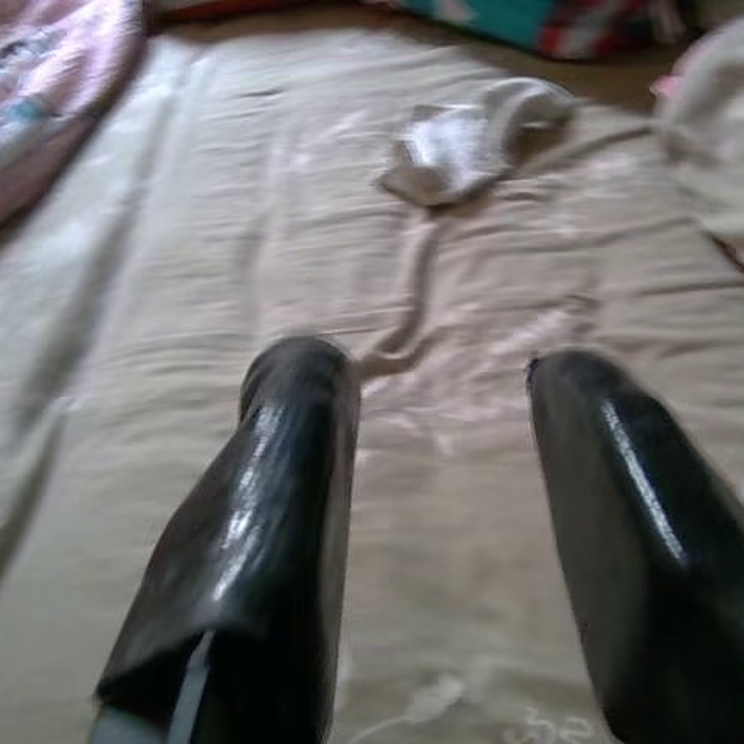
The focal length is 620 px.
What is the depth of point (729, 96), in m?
0.393
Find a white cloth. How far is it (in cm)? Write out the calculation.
Position in the image: (470, 140)
Edges: (398, 196), (531, 77)
Apparent span = sqrt((531 - 398)^2 + (196 - 77)^2) = 178 px
Physical span ≈ 15.7 cm
Distance = focal length * physical span / apparent span = 620 * 15.7 / 178 = 54.7 cm
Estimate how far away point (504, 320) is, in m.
0.405
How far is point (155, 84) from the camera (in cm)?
72.0
